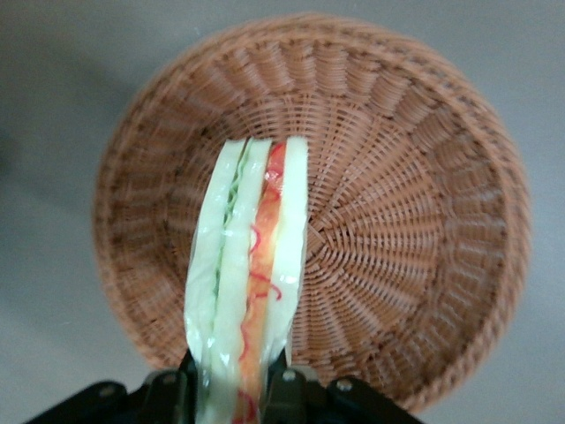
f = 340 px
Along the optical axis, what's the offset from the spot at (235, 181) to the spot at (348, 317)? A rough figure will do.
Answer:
0.14 m
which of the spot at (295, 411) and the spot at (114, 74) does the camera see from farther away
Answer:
the spot at (114, 74)
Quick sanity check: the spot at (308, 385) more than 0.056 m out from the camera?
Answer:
yes
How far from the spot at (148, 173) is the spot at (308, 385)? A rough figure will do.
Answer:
0.20 m
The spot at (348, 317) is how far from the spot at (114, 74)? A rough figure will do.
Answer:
0.27 m
